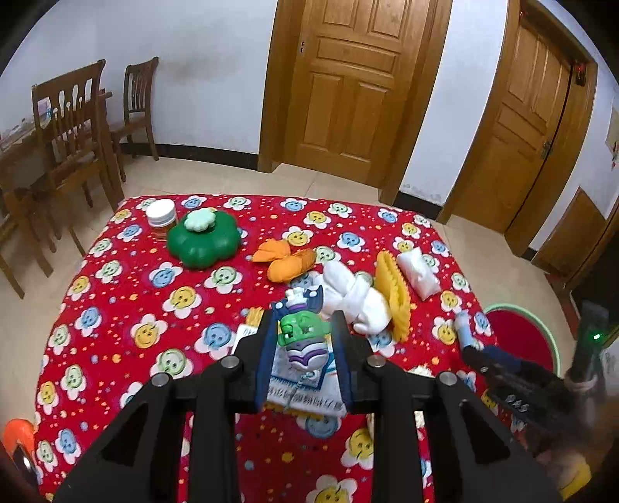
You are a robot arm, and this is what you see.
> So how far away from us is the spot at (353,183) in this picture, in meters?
About 1.687 m from the camera.
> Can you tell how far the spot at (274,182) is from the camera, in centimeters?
It's 153.7 cm away.
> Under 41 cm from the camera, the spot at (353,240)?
Yes.
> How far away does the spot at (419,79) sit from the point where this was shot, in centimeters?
I'd estimate 98.2 cm.
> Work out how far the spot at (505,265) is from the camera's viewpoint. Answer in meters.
Depth: 1.343 m.
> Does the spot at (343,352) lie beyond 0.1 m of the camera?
No.
